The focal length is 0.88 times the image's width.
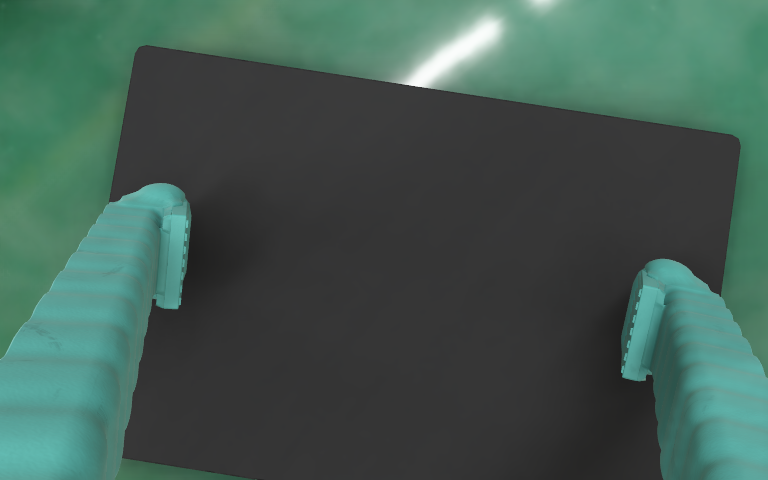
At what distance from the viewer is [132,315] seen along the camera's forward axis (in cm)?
16.0

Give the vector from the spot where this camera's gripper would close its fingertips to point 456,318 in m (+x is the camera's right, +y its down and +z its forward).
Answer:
(0.024, 0.023, 0.024)

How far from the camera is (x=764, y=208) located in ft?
1.143

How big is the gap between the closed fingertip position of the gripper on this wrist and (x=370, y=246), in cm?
3.3

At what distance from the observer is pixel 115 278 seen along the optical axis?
0.581ft

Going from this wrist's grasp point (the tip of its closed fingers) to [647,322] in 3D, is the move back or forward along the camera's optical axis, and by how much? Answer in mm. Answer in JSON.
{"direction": "back", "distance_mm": 44}

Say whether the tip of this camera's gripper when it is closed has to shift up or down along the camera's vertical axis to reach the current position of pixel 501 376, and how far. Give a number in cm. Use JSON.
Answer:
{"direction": "down", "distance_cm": 5.1}

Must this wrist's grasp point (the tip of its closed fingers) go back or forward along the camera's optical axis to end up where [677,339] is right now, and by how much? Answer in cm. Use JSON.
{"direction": "back", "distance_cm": 9.3}

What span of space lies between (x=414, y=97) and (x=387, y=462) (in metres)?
0.176

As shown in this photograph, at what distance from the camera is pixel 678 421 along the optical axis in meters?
0.171

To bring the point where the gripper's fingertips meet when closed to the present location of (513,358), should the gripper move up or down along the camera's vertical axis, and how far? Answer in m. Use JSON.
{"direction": "down", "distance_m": 0.042}

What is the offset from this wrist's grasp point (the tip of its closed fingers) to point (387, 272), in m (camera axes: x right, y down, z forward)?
(-0.009, 0.001, 0.026)

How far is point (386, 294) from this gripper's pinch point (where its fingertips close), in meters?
0.029

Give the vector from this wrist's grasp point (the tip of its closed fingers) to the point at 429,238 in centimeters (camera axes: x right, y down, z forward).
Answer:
(1.2, -1.5, 2.6)

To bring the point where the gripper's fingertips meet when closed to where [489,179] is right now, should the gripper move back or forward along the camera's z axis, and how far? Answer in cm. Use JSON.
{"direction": "forward", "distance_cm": 2.7}

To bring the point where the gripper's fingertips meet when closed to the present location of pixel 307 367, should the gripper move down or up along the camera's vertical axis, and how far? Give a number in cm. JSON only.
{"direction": "down", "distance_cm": 4.6}

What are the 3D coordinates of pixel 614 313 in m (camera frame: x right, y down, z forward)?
(0.110, 0.035, 0.327)

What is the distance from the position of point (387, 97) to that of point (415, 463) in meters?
0.176

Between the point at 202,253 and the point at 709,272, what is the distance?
9.60 inches

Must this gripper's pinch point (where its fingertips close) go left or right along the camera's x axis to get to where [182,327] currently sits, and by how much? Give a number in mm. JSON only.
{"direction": "left", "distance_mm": 107}
